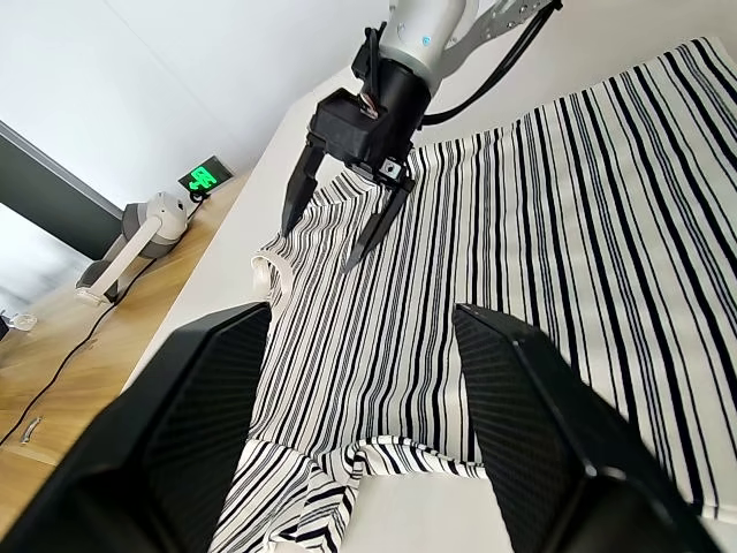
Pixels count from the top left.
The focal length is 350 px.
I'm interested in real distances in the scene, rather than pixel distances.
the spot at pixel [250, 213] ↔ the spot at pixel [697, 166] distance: 23 in
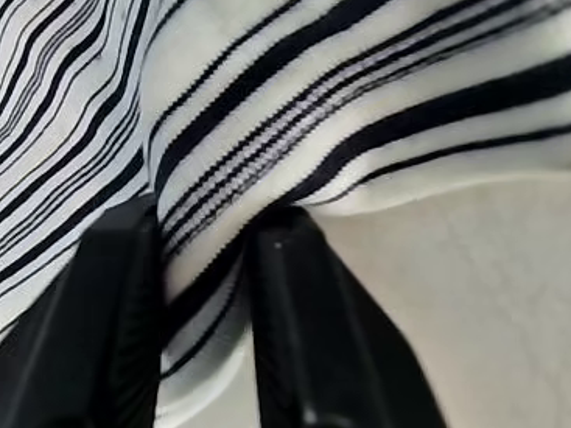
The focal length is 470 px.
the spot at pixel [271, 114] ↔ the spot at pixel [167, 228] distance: 1 in
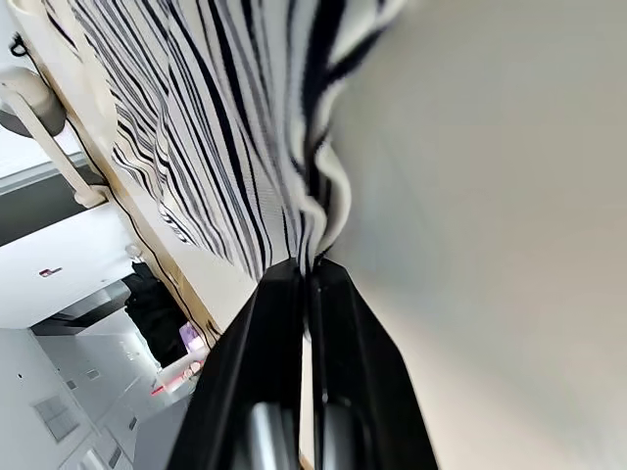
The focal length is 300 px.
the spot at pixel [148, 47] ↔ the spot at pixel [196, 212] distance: 3 in
